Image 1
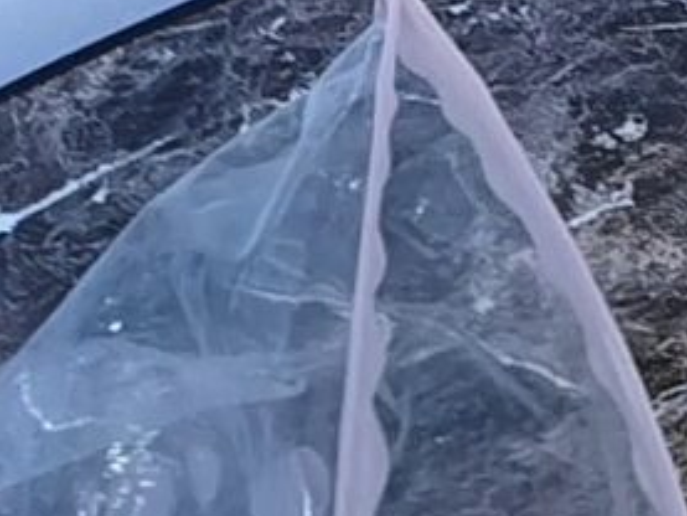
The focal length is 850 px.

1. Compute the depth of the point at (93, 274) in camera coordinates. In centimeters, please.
37.6
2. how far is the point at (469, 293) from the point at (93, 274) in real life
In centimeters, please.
17.2
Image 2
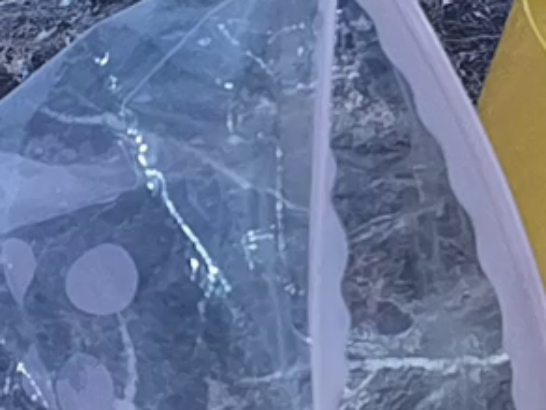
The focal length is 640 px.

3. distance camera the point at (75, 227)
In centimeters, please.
29.2
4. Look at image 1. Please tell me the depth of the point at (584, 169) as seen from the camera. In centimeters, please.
35.8
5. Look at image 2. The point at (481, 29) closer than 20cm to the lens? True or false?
False
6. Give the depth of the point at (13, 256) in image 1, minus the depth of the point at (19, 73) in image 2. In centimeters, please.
6.7
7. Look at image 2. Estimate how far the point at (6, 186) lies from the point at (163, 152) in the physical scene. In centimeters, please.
8.1
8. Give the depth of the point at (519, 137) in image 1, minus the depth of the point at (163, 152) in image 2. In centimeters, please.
5.7
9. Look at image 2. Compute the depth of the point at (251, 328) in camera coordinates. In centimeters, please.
28.1
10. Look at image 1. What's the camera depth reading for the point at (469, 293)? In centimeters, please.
31.6
